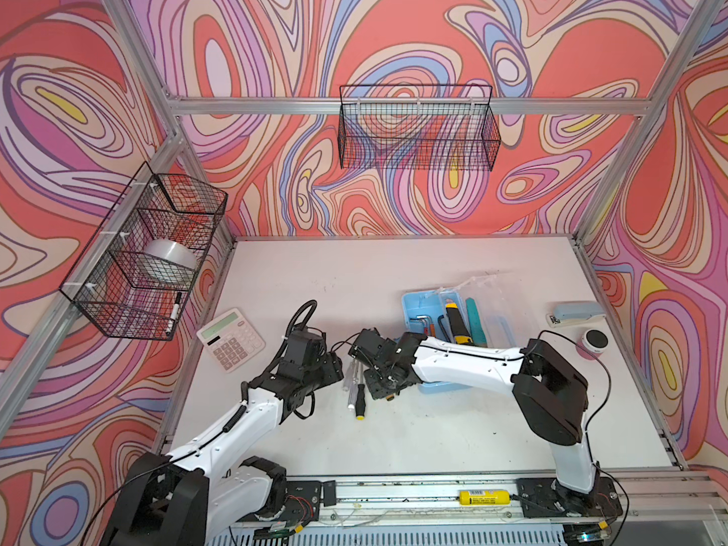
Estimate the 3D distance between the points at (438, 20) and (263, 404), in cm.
85.6
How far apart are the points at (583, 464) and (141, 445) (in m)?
0.89
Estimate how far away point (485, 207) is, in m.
1.20
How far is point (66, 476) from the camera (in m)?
0.62
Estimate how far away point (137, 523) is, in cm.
41.5
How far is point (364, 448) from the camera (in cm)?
82.7
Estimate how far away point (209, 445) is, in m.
0.47
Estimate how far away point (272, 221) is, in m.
1.23
